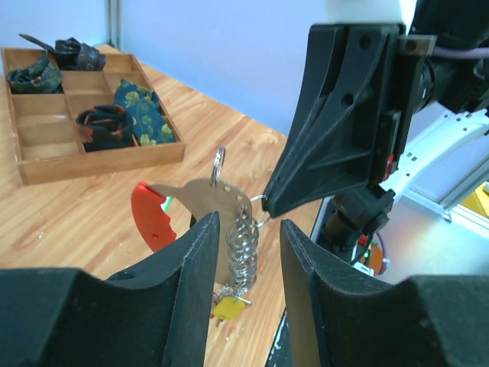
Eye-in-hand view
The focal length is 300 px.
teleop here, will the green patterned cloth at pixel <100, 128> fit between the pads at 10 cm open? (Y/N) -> Y
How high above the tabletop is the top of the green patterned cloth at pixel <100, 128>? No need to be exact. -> about 9 cm
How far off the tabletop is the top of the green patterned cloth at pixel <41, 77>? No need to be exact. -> about 8 cm
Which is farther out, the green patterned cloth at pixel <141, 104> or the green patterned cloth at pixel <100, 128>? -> the green patterned cloth at pixel <141, 104>
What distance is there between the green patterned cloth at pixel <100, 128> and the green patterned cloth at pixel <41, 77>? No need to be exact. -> about 19 cm
